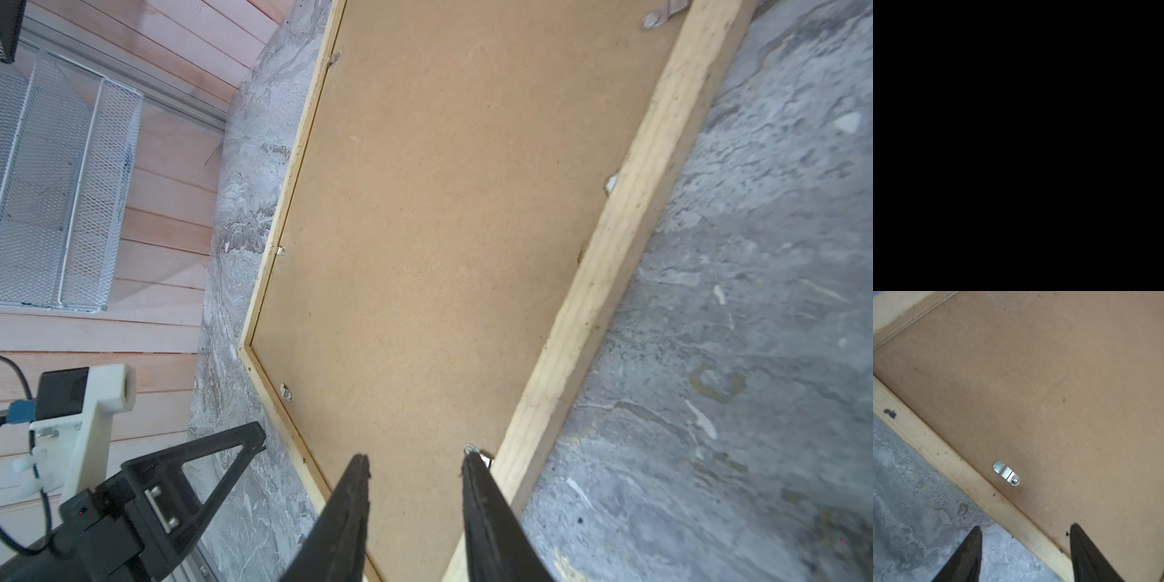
**Question:** Say whether the metal clip @ [1006, 473] is less than 1 inch from the pincer tips.
A: Yes B: No
**Answer:** B: No

